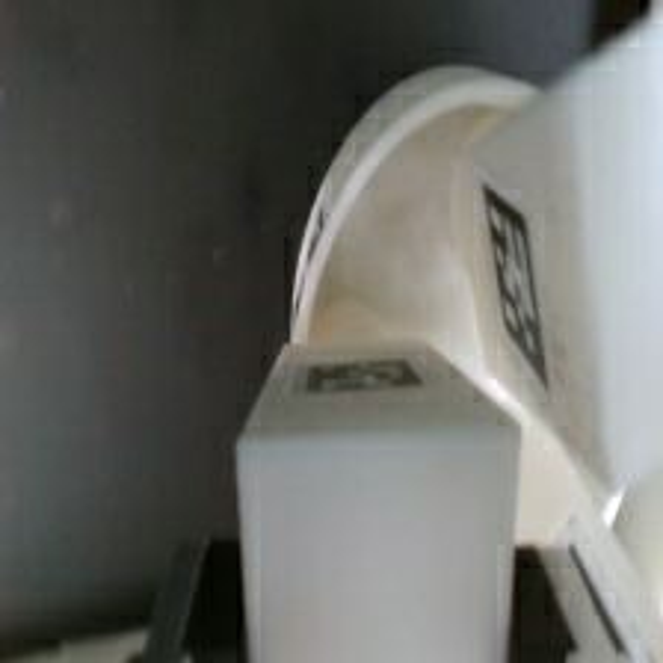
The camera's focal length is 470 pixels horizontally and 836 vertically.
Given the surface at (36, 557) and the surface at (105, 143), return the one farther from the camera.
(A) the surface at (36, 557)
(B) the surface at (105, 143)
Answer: A
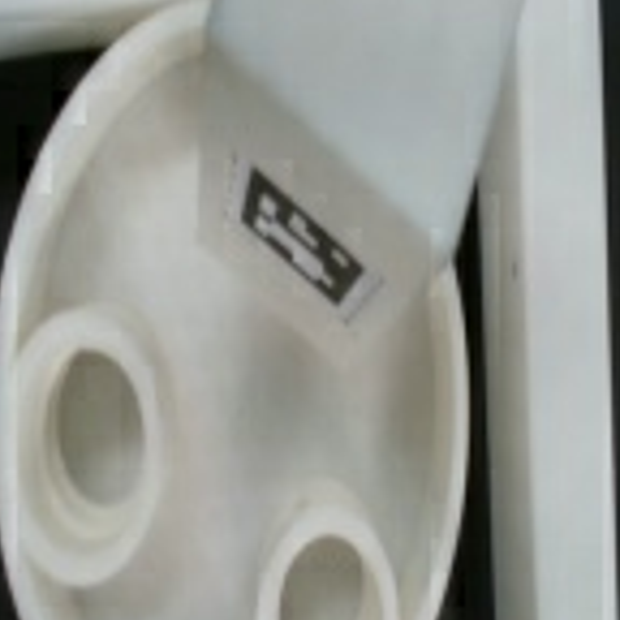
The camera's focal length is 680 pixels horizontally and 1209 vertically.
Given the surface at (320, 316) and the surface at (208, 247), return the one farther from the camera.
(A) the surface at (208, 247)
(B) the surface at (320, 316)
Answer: A
